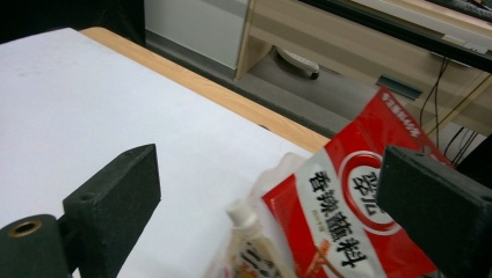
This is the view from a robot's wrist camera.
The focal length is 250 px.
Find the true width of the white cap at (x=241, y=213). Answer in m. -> Roughly 0.016 metres.
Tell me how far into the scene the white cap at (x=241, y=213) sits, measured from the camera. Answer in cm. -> The camera is 17.8 centimetres from the white cap at (x=241, y=213).
